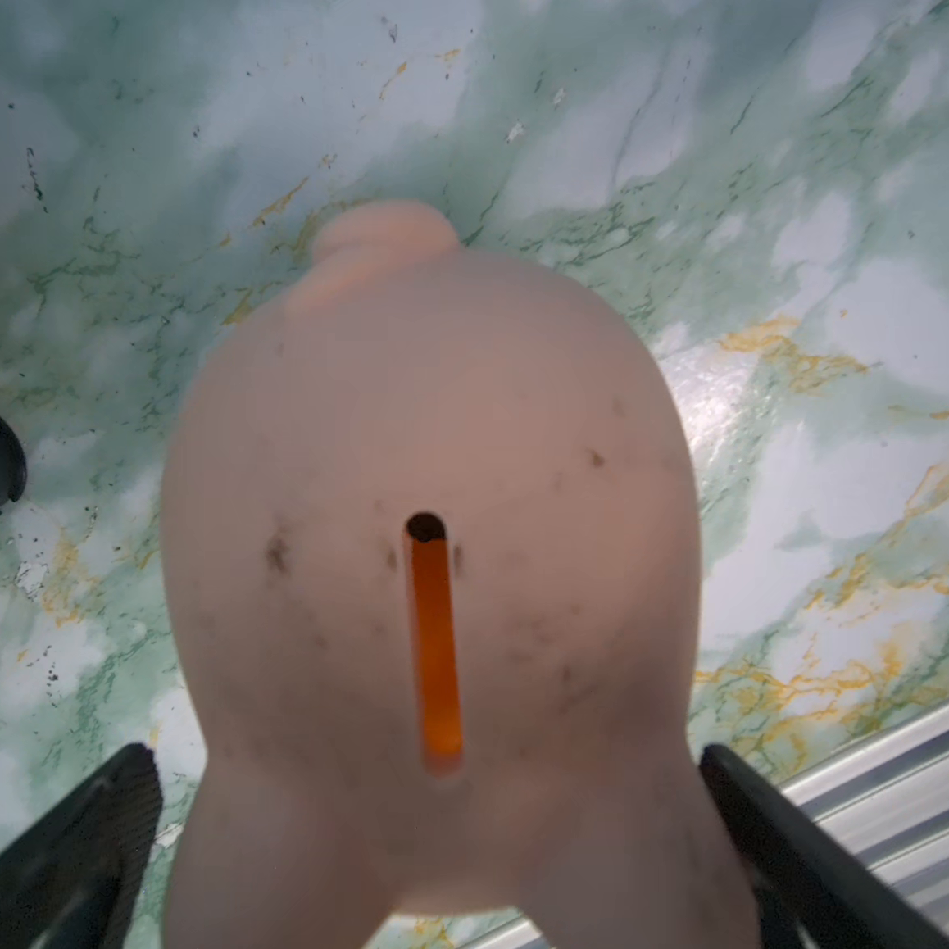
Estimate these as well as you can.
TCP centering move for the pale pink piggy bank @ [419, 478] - 0 centimetres to the right and 6 centimetres up.
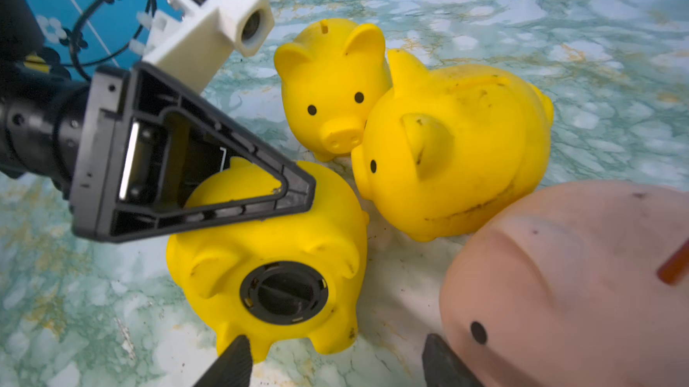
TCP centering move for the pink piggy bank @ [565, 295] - 7 centimetres to the right and 3 centimetres up.
